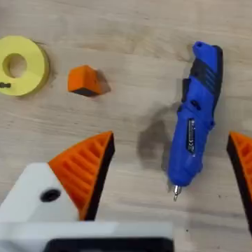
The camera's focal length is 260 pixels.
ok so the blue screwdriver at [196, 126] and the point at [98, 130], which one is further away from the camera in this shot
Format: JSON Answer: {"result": "point at [98, 130]"}
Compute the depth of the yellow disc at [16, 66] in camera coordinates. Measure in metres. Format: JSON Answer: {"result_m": 0.420}
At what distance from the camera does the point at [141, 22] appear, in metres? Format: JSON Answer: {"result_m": 0.390}
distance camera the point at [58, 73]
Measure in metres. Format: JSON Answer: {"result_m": 0.412}
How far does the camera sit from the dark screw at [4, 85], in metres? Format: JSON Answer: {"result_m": 0.397}
